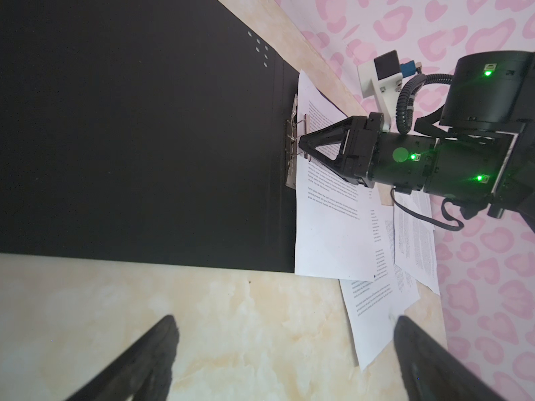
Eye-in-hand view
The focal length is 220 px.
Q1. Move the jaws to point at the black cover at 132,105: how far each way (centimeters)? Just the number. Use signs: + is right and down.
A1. (-12.6, -7.0)

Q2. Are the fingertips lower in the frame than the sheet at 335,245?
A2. yes

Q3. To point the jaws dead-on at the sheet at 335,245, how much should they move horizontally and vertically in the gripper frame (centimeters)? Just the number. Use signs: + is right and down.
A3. (8.4, 12.7)

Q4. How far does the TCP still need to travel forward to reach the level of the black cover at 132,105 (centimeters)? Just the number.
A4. 14.5

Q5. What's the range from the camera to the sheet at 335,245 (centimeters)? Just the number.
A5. 34.8

